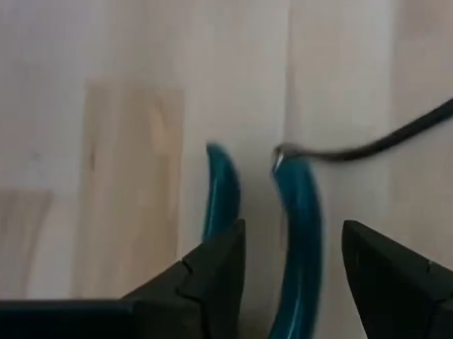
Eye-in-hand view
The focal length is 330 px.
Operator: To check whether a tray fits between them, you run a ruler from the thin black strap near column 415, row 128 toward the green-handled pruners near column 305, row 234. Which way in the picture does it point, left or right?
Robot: Left.
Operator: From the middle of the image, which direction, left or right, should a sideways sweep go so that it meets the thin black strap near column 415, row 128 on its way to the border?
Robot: Right.
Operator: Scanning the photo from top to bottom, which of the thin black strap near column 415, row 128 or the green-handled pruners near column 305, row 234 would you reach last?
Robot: The green-handled pruners.
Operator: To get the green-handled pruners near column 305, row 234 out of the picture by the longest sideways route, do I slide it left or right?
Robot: Left.
